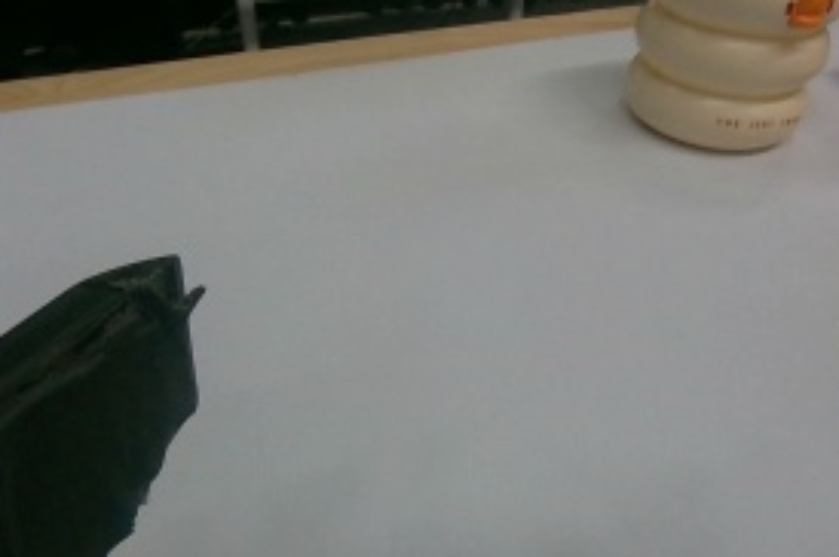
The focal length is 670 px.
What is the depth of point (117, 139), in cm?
35.0
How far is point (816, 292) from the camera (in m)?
0.279
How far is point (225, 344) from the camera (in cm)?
24.1
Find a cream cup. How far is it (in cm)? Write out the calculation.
Position in the image: (739, 35)
Endpoints: (639, 18), (828, 57)
Apparent span = √((828 − 639)² + (57 − 18)²) = 193 px
Physical span ≈ 9.9 cm
Depth = focal length × physical span ÷ apparent span = 670 × 9.9 ÷ 193 = 34.4 cm
